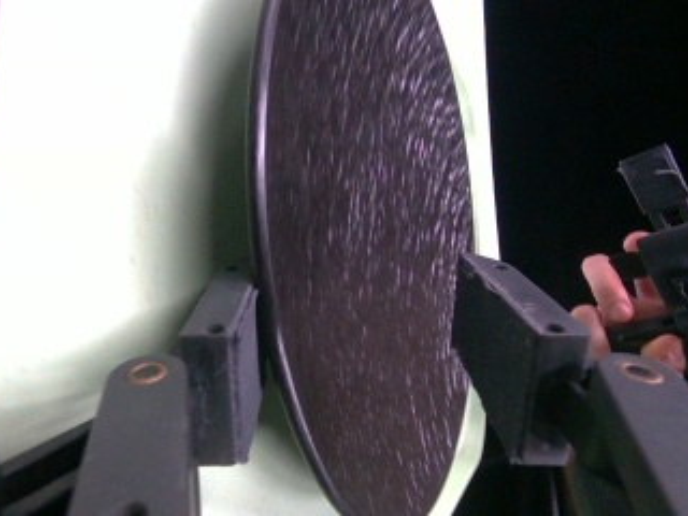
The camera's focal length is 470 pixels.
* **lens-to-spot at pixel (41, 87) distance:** 7.1 cm
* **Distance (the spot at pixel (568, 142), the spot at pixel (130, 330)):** 106.2 cm
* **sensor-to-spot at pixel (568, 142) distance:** 98.3 cm
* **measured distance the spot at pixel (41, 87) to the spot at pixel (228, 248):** 4.1 cm
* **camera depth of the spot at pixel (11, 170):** 6.6 cm
